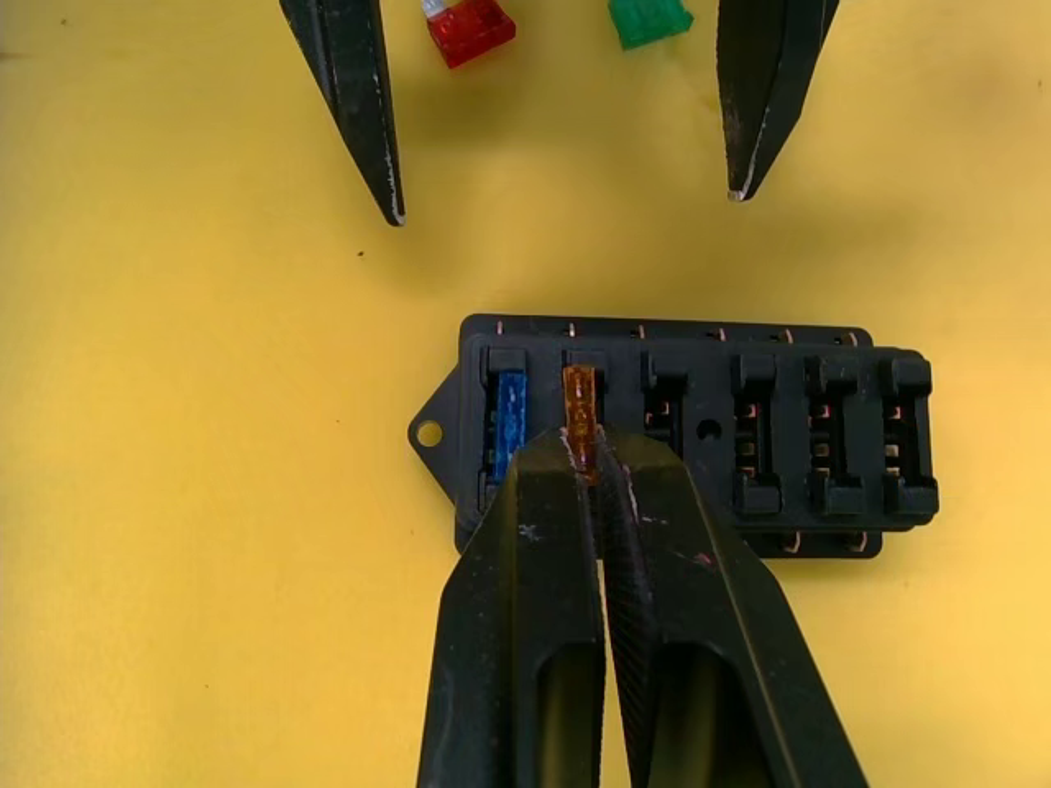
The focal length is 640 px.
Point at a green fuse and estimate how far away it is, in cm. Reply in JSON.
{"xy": [651, 28], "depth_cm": 15.5}
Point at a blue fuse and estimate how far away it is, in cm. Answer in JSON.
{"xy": [509, 426], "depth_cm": 11.6}
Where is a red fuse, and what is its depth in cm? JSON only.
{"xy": [468, 28], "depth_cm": 14.9}
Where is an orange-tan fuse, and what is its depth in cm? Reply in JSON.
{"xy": [578, 378], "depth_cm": 11.1}
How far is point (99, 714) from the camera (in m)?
0.13
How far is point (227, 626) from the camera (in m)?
0.13
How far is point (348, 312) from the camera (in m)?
0.14
